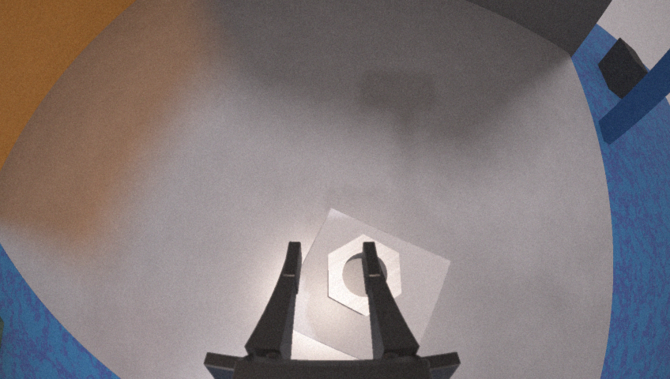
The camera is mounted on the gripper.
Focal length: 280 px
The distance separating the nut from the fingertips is 1 cm.
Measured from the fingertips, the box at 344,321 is 5 cm away.
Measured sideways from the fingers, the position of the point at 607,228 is 35 cm to the right.
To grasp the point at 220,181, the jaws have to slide left.
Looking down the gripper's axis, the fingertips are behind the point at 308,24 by 29 cm.
